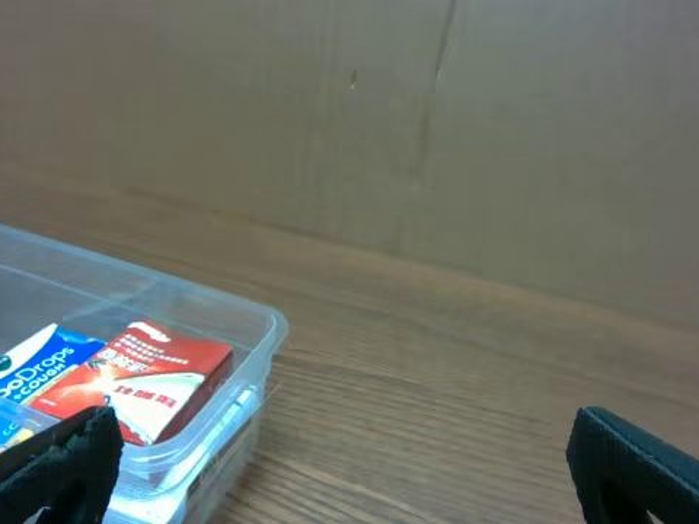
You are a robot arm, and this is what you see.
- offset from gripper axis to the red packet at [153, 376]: left: 10.4 cm, down: 9.8 cm
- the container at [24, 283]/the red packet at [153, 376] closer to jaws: the red packet
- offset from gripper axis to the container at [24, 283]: left: 24.8 cm, down: 9.8 cm
